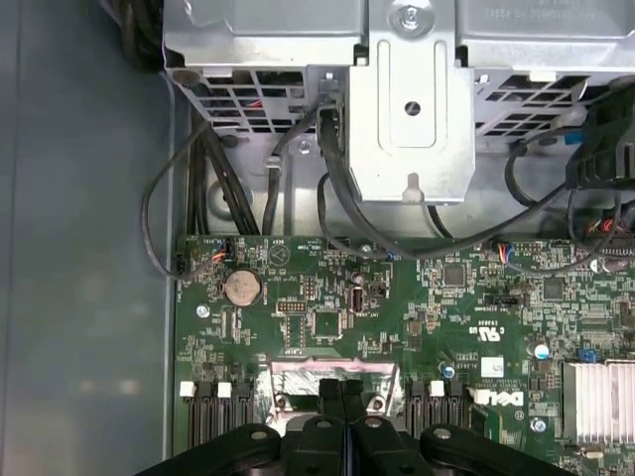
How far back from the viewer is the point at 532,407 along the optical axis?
22.5 cm

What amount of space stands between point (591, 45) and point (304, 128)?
0.132 metres

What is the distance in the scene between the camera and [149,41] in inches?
6.51

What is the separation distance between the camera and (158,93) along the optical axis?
20.7cm

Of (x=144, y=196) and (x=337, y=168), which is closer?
(x=337, y=168)

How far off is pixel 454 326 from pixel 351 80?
0.151 meters

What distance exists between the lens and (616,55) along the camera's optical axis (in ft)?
0.504

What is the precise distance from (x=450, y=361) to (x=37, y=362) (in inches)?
7.82

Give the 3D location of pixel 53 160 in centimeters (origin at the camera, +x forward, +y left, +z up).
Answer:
(12.0, 8.1, 2.5)

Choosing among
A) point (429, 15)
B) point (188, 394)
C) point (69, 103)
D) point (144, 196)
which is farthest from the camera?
point (188, 394)

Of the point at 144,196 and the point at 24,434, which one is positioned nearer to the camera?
the point at 24,434

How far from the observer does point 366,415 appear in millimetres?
121

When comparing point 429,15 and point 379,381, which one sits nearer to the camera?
point 429,15

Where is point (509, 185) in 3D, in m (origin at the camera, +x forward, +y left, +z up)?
(0.219, -0.109, 0.032)

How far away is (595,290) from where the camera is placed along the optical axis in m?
0.228

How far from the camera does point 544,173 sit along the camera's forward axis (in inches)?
9.67

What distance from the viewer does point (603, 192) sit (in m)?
0.227

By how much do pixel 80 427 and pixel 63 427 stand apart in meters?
0.013

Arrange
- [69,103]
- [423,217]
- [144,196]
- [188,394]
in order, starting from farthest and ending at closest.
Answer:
1. [423,217]
2. [188,394]
3. [144,196]
4. [69,103]

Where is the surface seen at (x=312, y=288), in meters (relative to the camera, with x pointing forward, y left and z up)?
(0.229, 0.002, -0.026)

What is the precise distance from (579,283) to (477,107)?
12.2 centimetres

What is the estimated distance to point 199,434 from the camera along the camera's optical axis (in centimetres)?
21.6

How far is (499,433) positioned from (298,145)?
19.1 cm
